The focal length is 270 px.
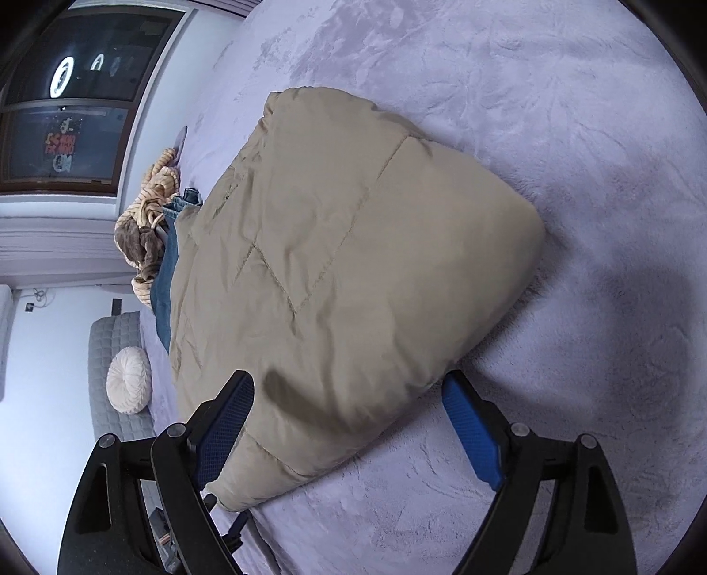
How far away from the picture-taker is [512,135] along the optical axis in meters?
0.091

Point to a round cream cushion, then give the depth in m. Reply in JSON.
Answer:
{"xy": [129, 381], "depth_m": 1.025}

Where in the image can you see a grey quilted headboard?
[111, 354]

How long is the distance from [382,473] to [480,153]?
0.189 metres

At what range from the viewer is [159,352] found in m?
0.795

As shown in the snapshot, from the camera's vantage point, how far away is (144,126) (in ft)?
3.485

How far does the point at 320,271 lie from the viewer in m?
0.113

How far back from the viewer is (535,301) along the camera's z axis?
92mm

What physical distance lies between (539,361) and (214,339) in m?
0.193

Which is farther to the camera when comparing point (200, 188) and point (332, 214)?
point (200, 188)

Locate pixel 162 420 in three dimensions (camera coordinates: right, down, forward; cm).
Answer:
(-81.3, 52.8, 92.4)

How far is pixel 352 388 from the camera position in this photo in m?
0.101

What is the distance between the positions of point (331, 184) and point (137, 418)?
5.376 feet

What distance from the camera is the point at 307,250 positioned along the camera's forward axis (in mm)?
118

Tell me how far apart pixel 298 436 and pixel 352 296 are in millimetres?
75

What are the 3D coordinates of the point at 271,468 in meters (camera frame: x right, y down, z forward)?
(-0.048, 0.106, 0.146)

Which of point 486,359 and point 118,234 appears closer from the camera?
point 486,359

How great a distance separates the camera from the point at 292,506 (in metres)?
0.220

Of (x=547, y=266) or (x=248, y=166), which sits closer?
(x=547, y=266)
